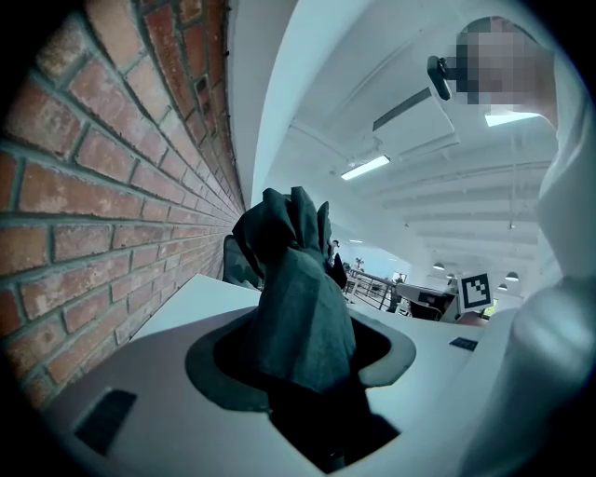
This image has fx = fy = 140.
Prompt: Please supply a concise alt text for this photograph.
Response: A fisheye view shows a dark, gathered fabric bundle upright before the camera, with a wall on the left and a person with a blurred face on the right.

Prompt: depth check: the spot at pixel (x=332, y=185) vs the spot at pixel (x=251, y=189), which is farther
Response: spot at pixel (x=332, y=185)

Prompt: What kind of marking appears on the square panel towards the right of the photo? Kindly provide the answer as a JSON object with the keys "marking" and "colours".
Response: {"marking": "a blocky pattern of squares resembling a fiducial marker", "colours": ["black", "white"]}

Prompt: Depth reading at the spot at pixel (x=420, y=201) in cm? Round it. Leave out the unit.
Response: 298

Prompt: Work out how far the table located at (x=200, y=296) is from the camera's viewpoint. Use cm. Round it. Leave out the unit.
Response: 54

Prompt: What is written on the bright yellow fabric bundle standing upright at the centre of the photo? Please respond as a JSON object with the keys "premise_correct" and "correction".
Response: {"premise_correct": false, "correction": "The fabric bundle at the centre is dark, not bright yellow, and no writing is visible on it."}

